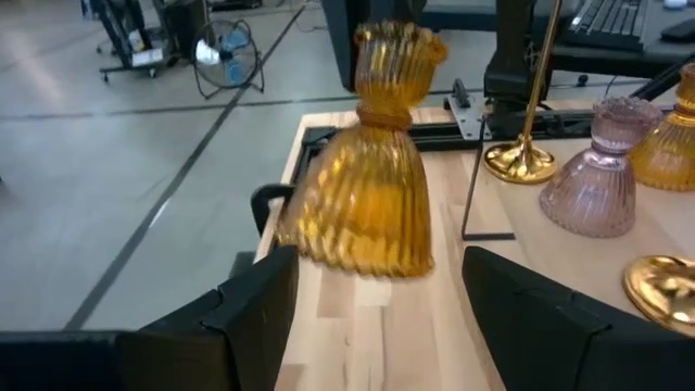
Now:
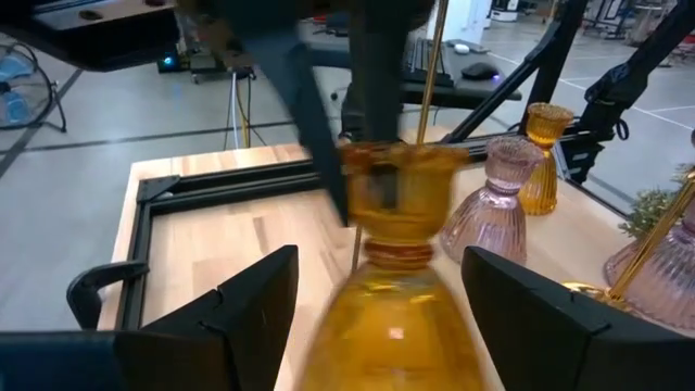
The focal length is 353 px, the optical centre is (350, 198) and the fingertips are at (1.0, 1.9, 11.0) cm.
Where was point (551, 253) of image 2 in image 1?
[665, 227]
